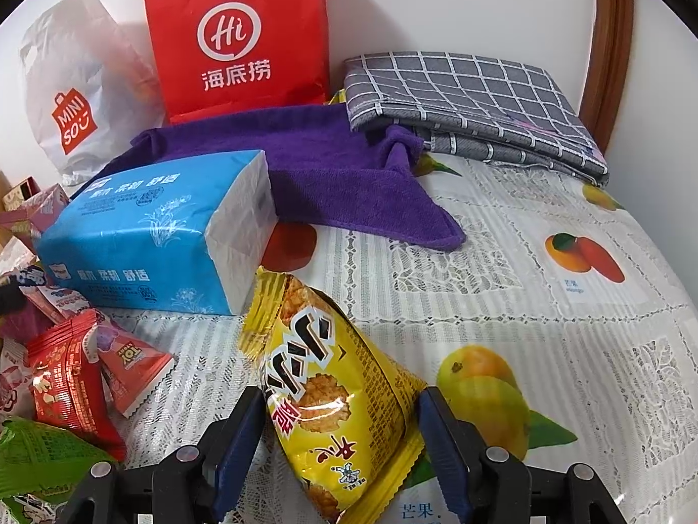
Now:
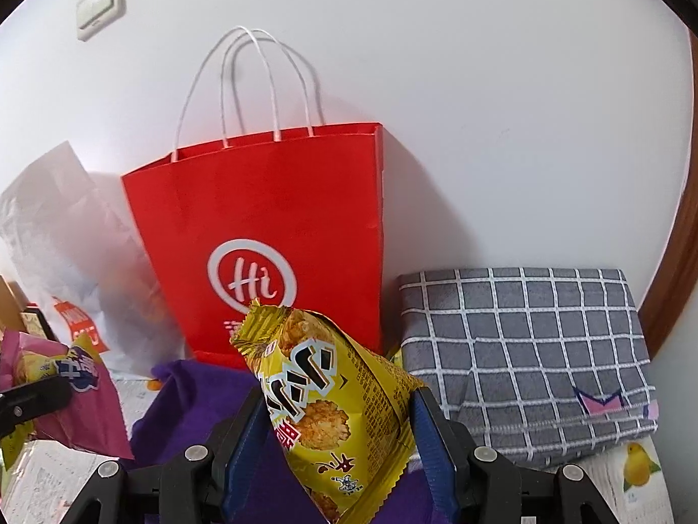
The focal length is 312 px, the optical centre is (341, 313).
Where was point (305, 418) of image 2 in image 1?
moved
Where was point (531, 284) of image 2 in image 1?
[455, 59]
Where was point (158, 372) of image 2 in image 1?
[136, 139]
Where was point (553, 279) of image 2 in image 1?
[476, 60]
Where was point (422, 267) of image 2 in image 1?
[361, 51]
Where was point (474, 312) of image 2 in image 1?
[405, 69]
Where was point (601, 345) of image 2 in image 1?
[528, 102]
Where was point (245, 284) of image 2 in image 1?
[224, 33]
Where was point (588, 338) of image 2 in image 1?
[514, 95]
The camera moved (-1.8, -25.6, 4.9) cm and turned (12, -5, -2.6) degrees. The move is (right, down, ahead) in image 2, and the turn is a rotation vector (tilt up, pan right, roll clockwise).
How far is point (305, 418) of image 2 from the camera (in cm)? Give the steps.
Same point in image 1: it moved, so can't triangulate
Depth by eye ~ 8.8 cm
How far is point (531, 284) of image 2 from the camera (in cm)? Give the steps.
Same point in image 1: (455, 59)
Lens distortion: too large to triangulate
Depth by eye ~ 32.7 cm
